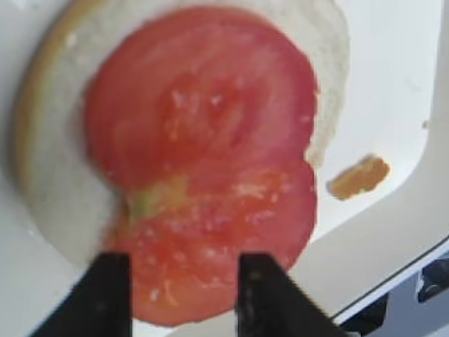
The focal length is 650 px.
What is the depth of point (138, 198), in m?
0.156
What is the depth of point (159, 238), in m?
0.165
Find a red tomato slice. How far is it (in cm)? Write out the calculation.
Position in the image: (209, 86)
Opposite edges: (85, 113), (312, 70)
Size in pixels = √((312 - 85)² + (113 - 70)²) = 231 px
True size ≈ 5.4 cm
Distance = focal length · true size / size in pixels = 650 · 5.4 / 231 = 15.2 cm
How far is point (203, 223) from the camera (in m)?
0.167
